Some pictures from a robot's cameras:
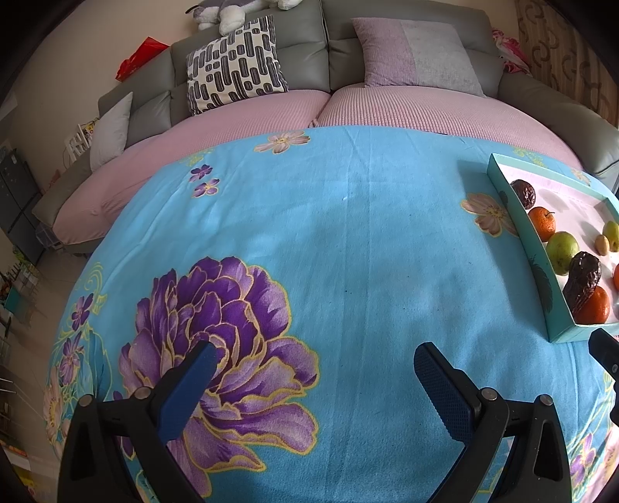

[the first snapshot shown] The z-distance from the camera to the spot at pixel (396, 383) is 12.1 centimeters.
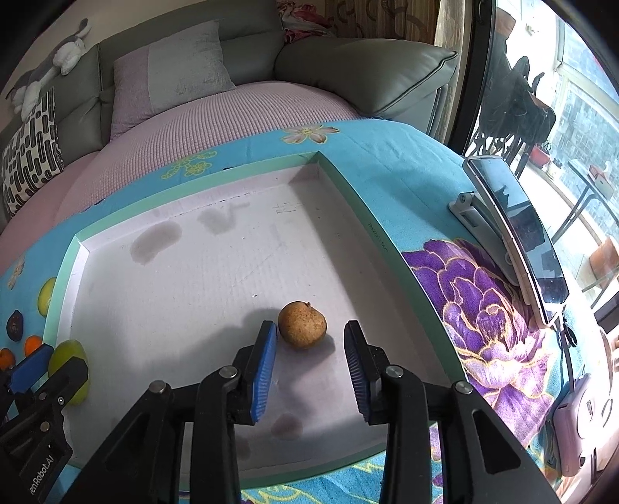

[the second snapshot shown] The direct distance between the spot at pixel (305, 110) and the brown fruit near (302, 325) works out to 40.9 centimeters.
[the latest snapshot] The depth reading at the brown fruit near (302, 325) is 12.1 centimeters.
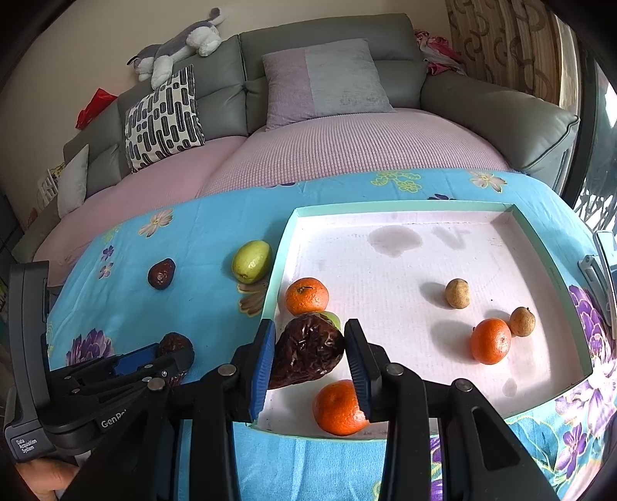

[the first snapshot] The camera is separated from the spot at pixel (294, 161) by 28.4 centimeters.
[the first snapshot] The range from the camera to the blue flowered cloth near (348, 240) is 19.2 centimeters.
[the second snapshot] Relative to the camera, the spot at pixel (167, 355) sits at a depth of 12.9 centimeters.
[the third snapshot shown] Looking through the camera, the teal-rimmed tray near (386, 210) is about 25.6 centimeters away.
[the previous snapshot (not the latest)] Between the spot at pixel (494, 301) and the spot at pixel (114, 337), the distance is 29.6 centimeters.
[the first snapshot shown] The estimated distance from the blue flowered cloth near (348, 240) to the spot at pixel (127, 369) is 22.2 centimeters.
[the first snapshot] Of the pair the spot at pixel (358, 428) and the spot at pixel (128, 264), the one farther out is the spot at pixel (128, 264).
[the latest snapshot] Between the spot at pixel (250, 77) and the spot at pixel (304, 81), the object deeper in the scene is the spot at pixel (250, 77).
